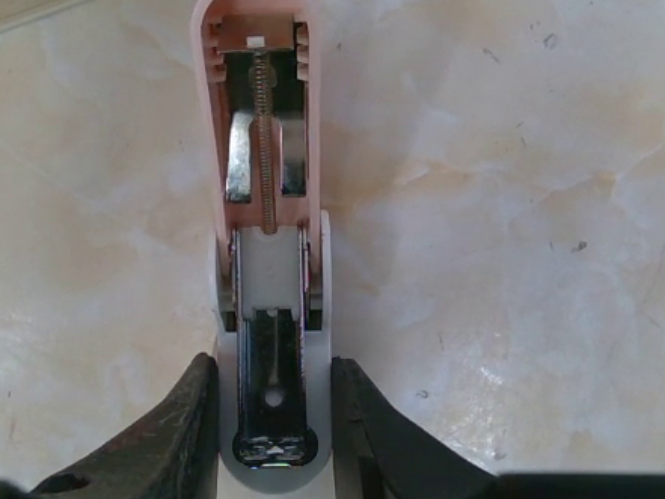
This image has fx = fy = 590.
**Which of the spot at (376, 106) and the stapler located at (261, 116) is the camera farther from?**
The spot at (376, 106) sits farther back.

**What is the distance between the camera and the spot at (603, 201)? Roughly is fine.**
It's roughly 152 millimetres from the lens.

**Report the point-to-point distance between the spot at (510, 119) and the stapler located at (261, 116). Roughly is fine.**
Close to 66 millimetres.

**Please tell me the depth of the spot at (110, 204) as seen from the camera. Roughly is fine.**
Somewhere near 153 millimetres.

**If I'm looking through this camera, how far away is the spot at (430, 199)? Roughly is fine.**
152 millimetres from the camera.

**What is the depth value of the spot at (510, 119)? Roughly is fine.**
Depth: 151 millimetres.

